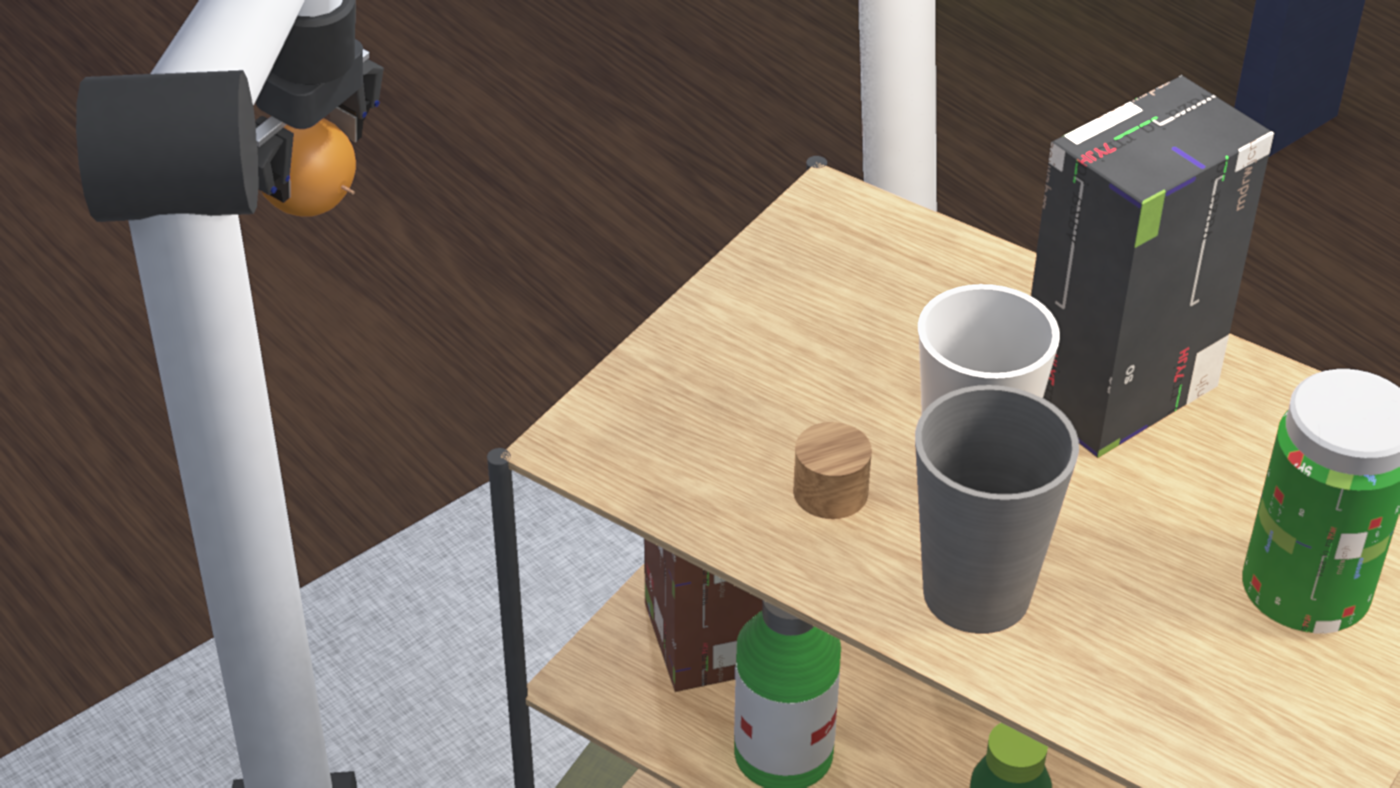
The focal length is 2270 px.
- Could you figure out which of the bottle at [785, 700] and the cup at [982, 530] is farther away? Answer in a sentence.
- Between the bottle at [785, 700] and the cup at [982, 530], the greater distance from the camera belongs to the bottle.
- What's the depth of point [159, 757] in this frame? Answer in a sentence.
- In this image, the depth of point [159, 757] is roughly 59.8 inches.
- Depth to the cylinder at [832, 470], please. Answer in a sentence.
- Relative to the camera, the cylinder at [832, 470] sits at a depth of 44.3 inches.
